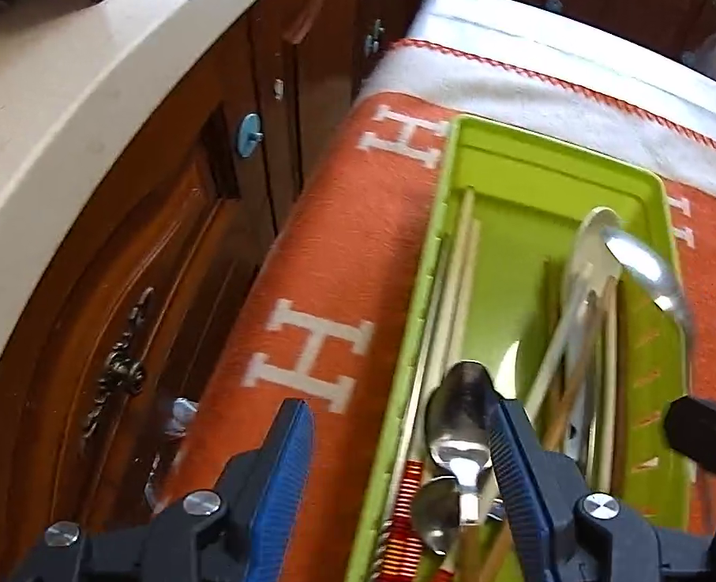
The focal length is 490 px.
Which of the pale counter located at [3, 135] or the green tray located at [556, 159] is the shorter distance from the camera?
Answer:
The pale counter.
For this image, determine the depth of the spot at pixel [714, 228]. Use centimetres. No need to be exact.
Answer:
Approx. 26 centimetres.
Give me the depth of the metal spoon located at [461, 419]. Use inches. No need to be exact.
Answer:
Approx. 7 inches.
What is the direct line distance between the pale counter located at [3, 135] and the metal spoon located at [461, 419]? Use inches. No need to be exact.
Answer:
Approx. 8 inches.
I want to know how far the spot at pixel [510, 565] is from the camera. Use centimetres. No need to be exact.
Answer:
Approx. 16 centimetres.
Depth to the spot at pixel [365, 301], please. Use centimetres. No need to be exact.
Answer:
Approx. 22 centimetres.
